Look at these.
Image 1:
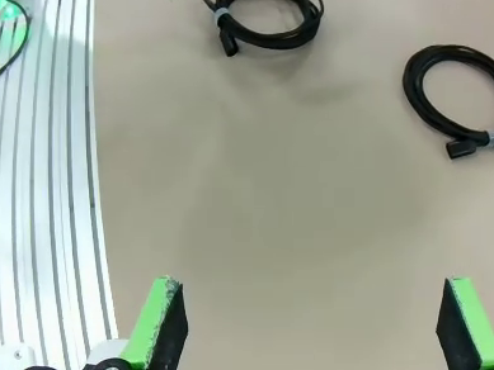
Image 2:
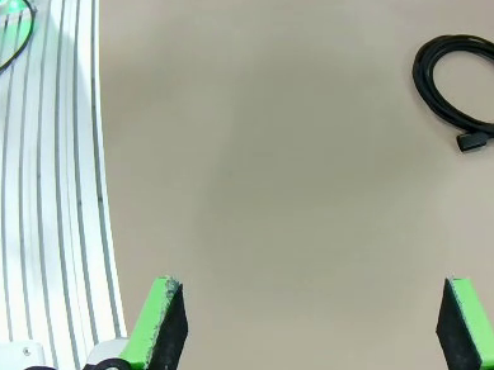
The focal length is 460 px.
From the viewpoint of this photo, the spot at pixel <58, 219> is 58.2 centimetres away.
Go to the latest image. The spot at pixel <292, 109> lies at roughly 47.1 centimetres from the camera.
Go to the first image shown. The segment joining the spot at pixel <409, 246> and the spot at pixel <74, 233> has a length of 41.5 centimetres.
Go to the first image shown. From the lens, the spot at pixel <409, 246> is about 41.2 centimetres away.
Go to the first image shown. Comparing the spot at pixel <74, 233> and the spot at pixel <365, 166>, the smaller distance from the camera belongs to the spot at pixel <365, 166>.
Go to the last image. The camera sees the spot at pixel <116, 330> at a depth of 51.8 centimetres.
